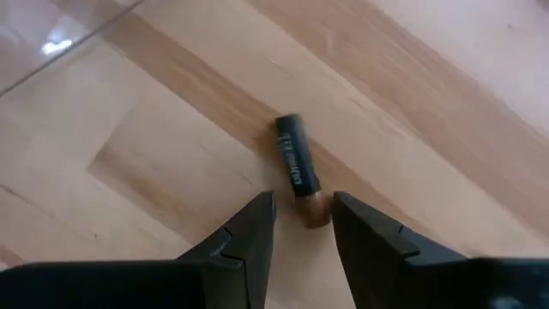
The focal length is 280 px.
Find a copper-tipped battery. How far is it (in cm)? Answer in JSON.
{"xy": [311, 201], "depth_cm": 11.2}
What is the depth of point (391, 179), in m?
0.120
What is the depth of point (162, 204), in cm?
11.3
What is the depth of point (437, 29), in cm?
11.8
